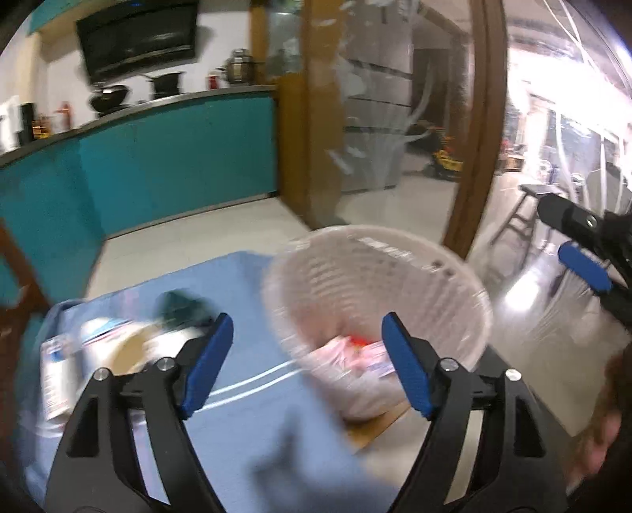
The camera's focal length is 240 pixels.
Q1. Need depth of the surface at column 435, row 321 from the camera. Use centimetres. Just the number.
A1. 34.2

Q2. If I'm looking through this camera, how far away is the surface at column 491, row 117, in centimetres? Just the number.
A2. 33.3

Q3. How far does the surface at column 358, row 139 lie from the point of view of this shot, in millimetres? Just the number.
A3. 785

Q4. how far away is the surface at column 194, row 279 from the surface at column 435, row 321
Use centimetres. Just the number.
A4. 38.9

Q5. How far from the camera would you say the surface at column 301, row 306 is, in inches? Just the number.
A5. 14.6

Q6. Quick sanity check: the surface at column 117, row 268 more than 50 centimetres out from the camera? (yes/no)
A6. yes

